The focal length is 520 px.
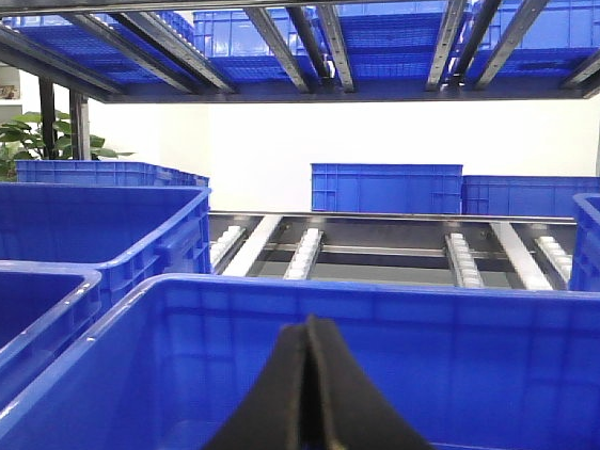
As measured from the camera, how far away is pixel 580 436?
44.3 cm

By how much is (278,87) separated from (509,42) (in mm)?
669

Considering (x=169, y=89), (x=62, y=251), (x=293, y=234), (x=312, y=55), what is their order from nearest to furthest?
(x=62, y=251) < (x=293, y=234) < (x=312, y=55) < (x=169, y=89)

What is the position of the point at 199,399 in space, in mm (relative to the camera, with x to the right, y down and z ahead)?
(-96, 165, 501)

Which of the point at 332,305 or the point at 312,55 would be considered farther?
the point at 312,55

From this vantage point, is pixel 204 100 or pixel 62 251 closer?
pixel 62 251

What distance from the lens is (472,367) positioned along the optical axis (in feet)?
1.452

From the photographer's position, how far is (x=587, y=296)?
412 millimetres

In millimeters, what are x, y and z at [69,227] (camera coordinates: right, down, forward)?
(-355, 4, 817)

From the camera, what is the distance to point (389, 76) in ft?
4.680

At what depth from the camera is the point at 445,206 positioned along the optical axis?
122.4 cm

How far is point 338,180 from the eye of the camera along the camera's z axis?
49.35 inches

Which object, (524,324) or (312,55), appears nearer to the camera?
(524,324)

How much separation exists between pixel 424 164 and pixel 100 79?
3.188 feet

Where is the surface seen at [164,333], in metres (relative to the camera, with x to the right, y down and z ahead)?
(-0.122, 0.098, 0.477)

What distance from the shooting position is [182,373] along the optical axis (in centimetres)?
49.5

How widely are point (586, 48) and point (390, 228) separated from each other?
0.600 meters

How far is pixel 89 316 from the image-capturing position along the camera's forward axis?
46.4 centimetres

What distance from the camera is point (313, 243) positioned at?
988 millimetres

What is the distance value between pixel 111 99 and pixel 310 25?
81.9cm

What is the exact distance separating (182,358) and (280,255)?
0.558 m

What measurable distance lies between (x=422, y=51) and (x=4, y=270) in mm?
1015

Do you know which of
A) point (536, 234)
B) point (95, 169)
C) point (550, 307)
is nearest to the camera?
point (550, 307)
